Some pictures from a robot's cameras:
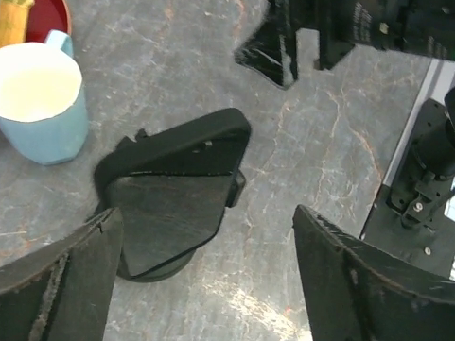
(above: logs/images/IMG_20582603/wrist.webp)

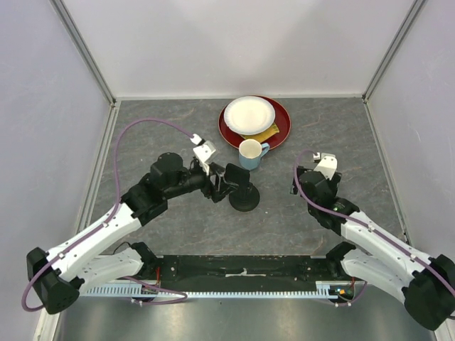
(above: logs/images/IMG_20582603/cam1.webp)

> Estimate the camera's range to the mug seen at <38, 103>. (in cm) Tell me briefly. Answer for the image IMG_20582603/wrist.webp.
Maybe 29.9 cm.
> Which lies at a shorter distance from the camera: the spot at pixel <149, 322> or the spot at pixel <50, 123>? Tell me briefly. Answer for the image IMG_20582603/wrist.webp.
the spot at pixel <50, 123>
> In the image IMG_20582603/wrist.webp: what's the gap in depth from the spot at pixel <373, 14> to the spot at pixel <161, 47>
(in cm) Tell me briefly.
Close to 20.7 cm.
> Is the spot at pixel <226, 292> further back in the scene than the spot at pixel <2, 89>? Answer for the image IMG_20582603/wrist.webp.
Yep
